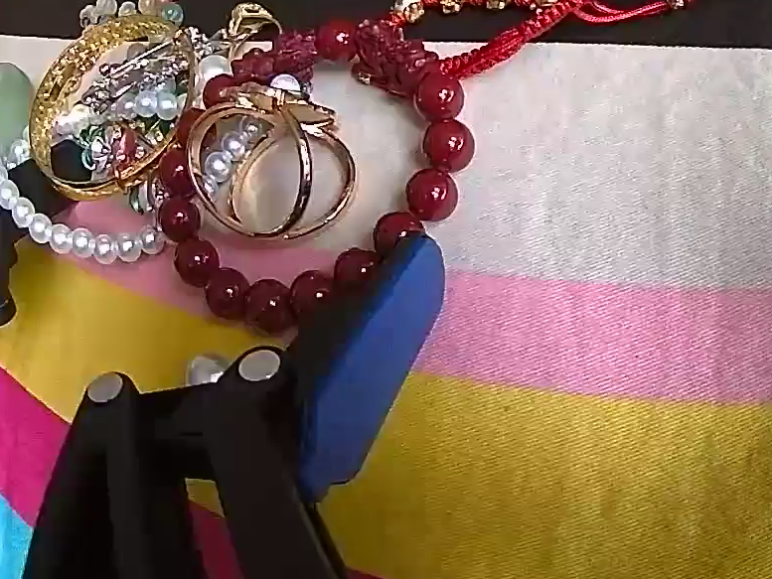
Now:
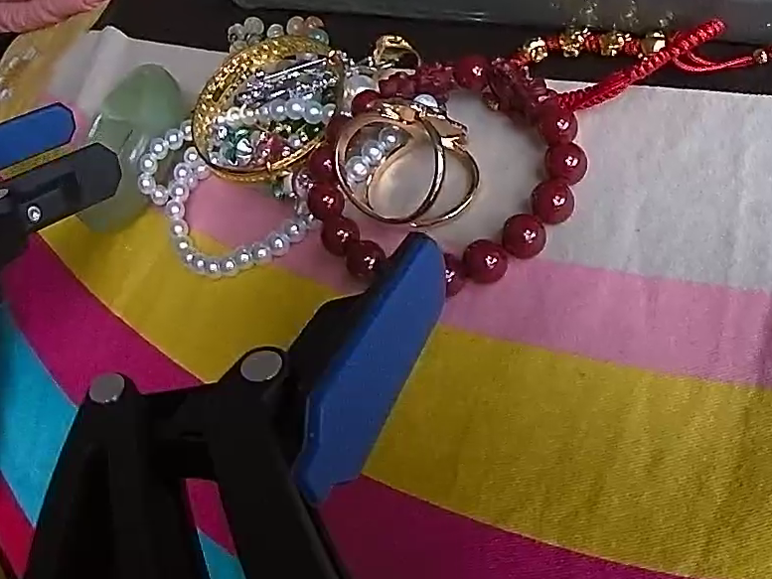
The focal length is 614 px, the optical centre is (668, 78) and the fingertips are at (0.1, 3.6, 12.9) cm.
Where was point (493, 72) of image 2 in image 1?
[362, 38]
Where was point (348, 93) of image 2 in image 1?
[200, 79]
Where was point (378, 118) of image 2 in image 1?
[231, 109]
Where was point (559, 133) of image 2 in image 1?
[441, 108]
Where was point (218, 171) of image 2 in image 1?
[64, 185]
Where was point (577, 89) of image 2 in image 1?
[462, 52]
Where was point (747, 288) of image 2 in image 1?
[690, 285]
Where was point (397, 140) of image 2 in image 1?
[260, 130]
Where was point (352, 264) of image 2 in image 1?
[212, 297]
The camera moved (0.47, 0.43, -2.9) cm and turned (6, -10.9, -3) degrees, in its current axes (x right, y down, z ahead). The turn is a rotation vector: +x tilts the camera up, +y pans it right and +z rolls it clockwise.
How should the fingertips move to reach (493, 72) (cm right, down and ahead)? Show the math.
Same point in image 1: (362, 38)
Lens distortion: too large to triangulate
Depth by eye ≈ 18.2 cm
Right of the camera ≈ -5.4 cm
Down from the camera ≈ -0.2 cm
From the fingertips = (right, down, depth) − fingertips = (-5.4, -0.2, 18.2) − (0.1, 3.6, 12.9) = (-5.5, -3.8, 5.3) cm
Between the fingers? no
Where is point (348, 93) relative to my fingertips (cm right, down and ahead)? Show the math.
Same point in image 1: (200, 79)
Lens distortion: too large to triangulate
Depth by eye ≈ 18.0 cm
Right of the camera ≈ -10.4 cm
Down from the camera ≈ 0.5 cm
From the fingertips = (right, down, depth) − fingertips = (-10.4, 0.5, 18.0) − (0.1, 3.6, 12.9) = (-10.5, -3.1, 5.1) cm
Between the fingers? no
